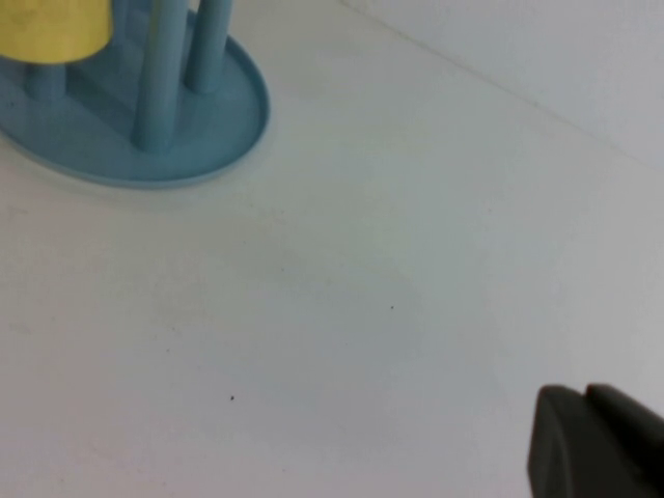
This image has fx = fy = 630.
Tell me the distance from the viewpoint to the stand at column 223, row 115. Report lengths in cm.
43.9 centimeters

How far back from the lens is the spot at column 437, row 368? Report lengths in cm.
37.4 centimeters

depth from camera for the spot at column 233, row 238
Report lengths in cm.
38.1 centimeters

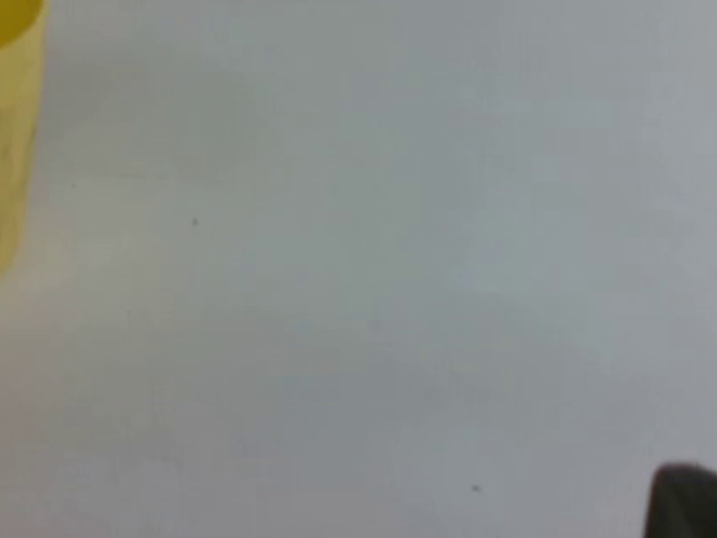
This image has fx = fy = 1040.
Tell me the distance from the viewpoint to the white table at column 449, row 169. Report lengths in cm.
38.5 centimeters

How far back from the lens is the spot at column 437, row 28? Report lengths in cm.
44.9 centimeters

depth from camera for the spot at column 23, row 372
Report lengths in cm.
28.6 centimeters

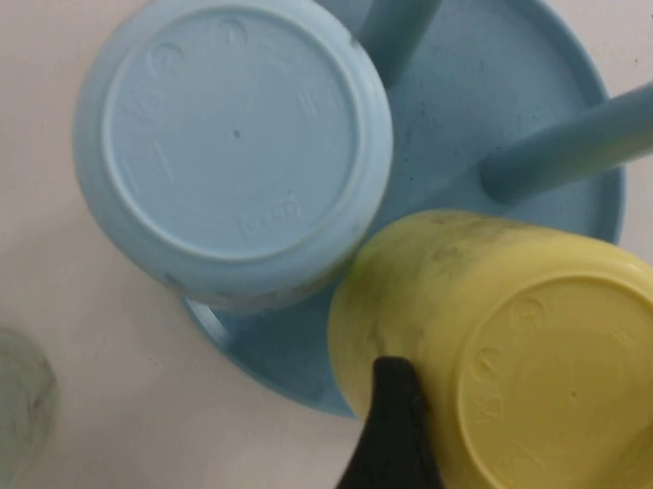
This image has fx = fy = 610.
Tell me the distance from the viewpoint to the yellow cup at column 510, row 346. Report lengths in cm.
11.1 centimeters

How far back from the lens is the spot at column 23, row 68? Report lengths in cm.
27.1 centimeters

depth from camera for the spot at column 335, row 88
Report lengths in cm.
12.4 centimeters

